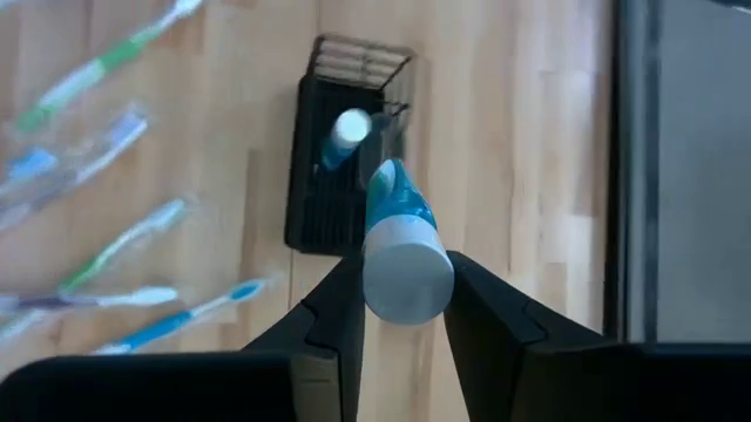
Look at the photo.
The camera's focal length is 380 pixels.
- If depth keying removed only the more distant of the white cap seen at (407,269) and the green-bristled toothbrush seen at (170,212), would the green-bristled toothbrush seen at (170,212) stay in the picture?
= no
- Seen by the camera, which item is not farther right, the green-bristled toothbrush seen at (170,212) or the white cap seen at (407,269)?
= the green-bristled toothbrush
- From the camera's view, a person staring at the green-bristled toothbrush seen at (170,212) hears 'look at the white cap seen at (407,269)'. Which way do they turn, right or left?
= right
